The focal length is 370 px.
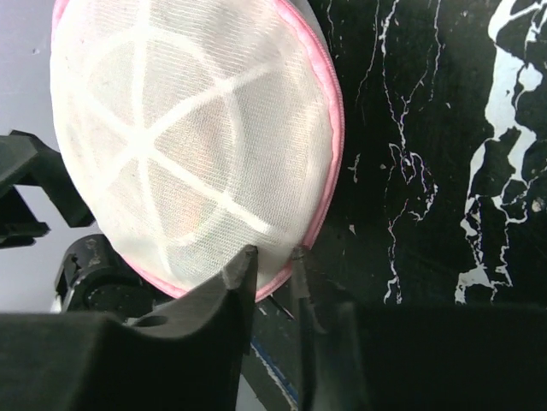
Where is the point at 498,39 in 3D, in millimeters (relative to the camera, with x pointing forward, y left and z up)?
(127, -80, 59)

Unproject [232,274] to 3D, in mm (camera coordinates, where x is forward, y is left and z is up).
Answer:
(109, 12, -20)

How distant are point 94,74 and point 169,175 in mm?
56

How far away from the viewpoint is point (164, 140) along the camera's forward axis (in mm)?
154

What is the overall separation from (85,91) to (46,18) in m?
0.47

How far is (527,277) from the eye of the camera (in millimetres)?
130

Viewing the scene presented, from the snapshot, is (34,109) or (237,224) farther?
(34,109)

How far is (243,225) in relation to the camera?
0.15 metres

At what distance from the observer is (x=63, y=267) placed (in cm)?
39.5

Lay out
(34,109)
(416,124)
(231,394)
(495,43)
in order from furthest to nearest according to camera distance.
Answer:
1. (34,109)
2. (416,124)
3. (495,43)
4. (231,394)

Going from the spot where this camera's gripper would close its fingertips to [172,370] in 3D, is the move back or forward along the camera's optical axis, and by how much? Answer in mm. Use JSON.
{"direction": "back", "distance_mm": 98}

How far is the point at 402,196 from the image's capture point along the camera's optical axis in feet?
0.57

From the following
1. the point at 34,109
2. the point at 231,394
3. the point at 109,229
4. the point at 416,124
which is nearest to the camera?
the point at 231,394

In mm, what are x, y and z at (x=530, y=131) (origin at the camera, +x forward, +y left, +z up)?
(123, -89, 26)

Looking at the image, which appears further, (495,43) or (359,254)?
(359,254)

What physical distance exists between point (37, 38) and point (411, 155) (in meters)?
0.57

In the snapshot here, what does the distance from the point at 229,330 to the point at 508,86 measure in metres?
0.12

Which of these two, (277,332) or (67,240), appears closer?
(277,332)

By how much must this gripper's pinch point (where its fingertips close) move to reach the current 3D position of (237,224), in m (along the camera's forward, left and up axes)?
(0.004, 0.015, 0.011)

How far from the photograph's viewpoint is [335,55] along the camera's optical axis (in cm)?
19.9

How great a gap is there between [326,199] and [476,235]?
62mm

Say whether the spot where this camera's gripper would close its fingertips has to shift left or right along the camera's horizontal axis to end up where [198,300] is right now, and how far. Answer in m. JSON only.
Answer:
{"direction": "left", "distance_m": 0.018}

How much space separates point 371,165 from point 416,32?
64 mm

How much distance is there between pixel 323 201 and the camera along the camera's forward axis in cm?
15.3

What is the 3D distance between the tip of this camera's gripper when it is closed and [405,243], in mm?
71

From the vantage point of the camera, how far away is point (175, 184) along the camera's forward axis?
15.8 cm

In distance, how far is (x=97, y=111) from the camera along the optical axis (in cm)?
16.8
